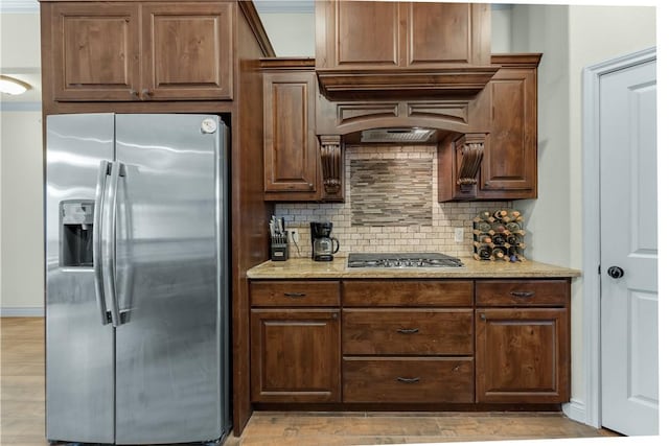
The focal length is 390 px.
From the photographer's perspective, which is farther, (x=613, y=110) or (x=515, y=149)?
(x=515, y=149)

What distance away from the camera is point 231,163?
88.3 inches

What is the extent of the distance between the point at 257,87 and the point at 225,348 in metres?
1.73

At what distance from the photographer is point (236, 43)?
7.18 ft

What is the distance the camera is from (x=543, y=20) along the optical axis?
272 centimetres

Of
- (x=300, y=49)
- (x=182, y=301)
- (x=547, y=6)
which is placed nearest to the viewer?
(x=182, y=301)

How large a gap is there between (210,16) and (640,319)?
9.69 ft

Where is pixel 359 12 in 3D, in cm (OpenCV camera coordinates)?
(16, -137, 250)

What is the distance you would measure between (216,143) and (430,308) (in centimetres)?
159

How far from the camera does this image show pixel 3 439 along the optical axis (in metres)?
2.19

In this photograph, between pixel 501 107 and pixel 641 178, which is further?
pixel 501 107

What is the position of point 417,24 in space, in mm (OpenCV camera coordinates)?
(539, -1288, 2506)

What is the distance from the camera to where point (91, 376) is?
2.08m

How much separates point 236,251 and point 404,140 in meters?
1.61

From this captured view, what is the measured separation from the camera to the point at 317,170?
2855 mm

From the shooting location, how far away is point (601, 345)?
232cm

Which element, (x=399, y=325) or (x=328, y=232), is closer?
(x=399, y=325)

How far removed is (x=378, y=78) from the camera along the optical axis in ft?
8.27

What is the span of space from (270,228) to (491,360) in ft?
5.86

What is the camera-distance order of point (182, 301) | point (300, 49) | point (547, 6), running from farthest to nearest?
point (300, 49)
point (547, 6)
point (182, 301)

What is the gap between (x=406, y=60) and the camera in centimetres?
251

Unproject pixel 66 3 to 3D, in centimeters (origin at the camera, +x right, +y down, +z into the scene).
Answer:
(-150, -123, 216)

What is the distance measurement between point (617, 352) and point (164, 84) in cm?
304
